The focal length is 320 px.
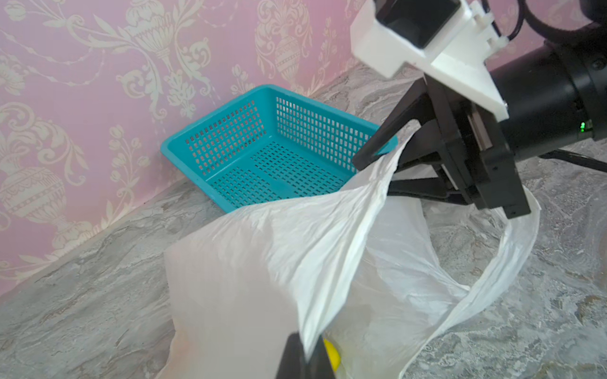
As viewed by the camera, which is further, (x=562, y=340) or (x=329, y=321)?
(x=562, y=340)

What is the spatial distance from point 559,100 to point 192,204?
56.8 centimetres

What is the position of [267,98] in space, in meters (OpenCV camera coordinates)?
(-0.077, -0.182, 0.666)

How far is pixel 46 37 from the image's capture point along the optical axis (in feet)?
1.475

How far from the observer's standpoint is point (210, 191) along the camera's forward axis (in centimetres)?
46.3

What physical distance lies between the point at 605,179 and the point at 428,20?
548mm

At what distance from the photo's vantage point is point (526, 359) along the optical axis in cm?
35.3

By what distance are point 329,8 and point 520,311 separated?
71.6 centimetres

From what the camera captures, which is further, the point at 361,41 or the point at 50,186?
the point at 50,186

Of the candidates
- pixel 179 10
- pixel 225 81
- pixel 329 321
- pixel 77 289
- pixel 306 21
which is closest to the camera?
pixel 329 321

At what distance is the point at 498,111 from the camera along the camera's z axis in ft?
0.567

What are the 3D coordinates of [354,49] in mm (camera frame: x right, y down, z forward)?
(25, -65, 153)

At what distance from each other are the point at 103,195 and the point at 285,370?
63.6 centimetres

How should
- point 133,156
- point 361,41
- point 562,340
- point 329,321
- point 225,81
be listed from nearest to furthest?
point 329,321 → point 361,41 → point 562,340 → point 133,156 → point 225,81

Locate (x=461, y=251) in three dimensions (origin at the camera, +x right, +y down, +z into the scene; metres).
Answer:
(0.223, 0.080, 0.452)

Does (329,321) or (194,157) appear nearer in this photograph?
(329,321)

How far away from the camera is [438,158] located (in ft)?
0.634

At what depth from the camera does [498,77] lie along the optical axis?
187 millimetres

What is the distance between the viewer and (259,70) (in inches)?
28.21

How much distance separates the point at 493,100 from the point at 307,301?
0.147m

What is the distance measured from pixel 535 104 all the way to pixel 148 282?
52.6 cm

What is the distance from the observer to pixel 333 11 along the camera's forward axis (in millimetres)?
792

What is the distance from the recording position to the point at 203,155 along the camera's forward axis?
62.5cm
